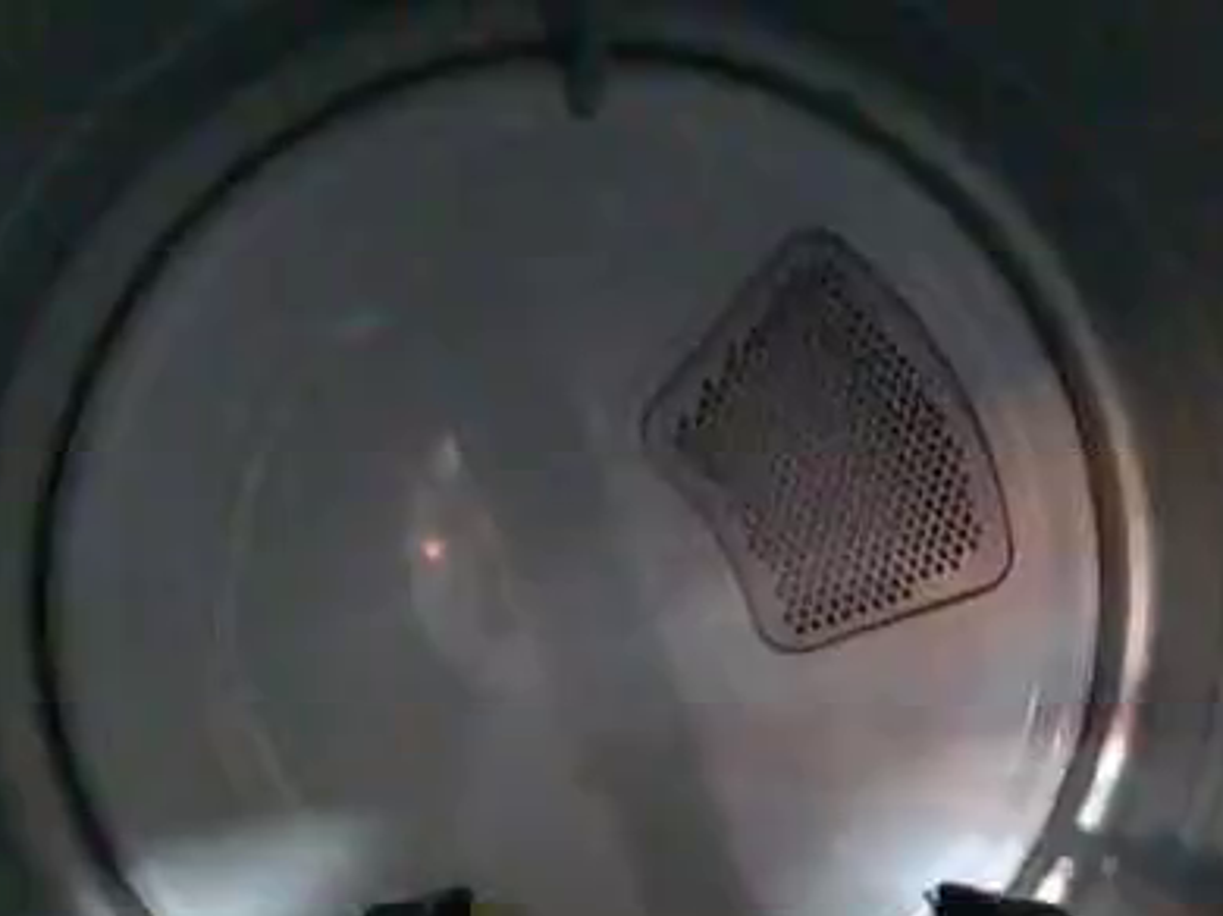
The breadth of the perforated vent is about 17.3 cm.
